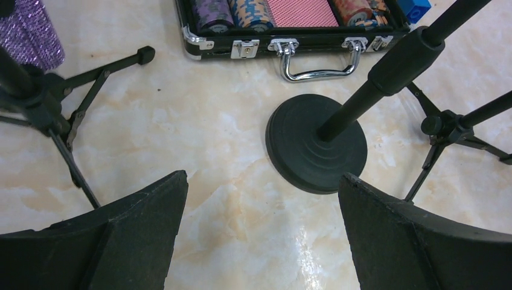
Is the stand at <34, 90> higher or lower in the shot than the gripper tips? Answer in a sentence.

The stand at <34, 90> is higher in the shot.

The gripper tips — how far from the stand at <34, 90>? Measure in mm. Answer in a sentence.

From the end effector fingertips to the stand at <34, 90> it is 148 mm.

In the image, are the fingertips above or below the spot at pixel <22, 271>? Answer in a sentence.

In the image, the fingertips are above the spot at pixel <22, 271>.

